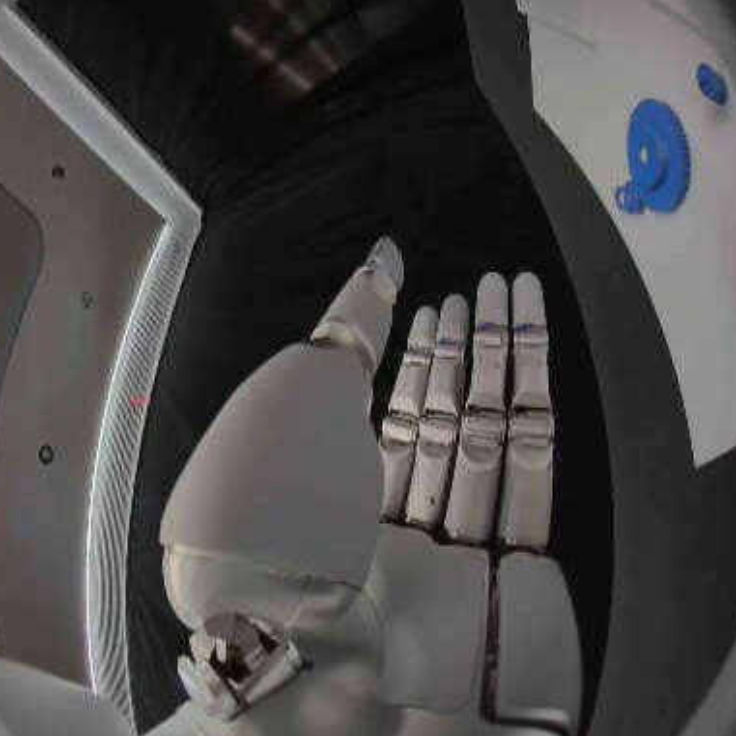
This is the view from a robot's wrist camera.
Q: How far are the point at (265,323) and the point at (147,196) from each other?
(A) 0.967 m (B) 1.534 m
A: B
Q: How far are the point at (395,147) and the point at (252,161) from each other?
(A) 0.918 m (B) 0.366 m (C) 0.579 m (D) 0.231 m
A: A
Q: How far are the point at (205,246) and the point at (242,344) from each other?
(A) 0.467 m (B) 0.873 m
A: B
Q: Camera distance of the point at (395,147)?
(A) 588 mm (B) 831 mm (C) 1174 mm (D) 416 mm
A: B
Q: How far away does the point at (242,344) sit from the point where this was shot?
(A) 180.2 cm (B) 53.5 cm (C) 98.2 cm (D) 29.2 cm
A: C
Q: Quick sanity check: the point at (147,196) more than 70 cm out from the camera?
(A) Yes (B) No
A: A
